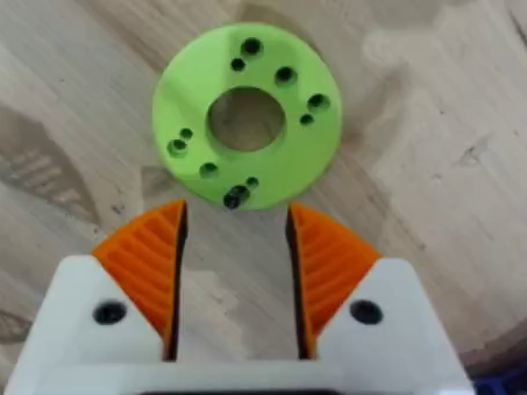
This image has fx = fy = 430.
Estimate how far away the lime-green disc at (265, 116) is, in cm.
19.7
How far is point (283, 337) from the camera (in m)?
0.28
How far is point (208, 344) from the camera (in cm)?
29.1
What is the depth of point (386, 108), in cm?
21.0
